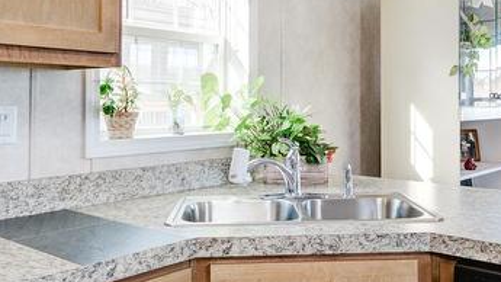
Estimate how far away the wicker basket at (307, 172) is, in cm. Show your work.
Opposite edges: (262, 172), (328, 174)
True size ~ 27.8 cm
Apparent size = sqrt((328 - 262)**2 + (174 - 172)**2) = 66 px
Focal length ~ 560 px
Distance = focal length * true size / apparent size = 560 * 27.8 / 66 = 235.9 cm
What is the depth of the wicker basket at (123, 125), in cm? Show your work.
Opposite edges: (105, 119), (137, 119)
True size ~ 11.5 cm
Apparent size = 137 - 105 = 32 px
Distance = focal length * true size / apparent size = 560 * 11.5 / 32 = 201.2 cm
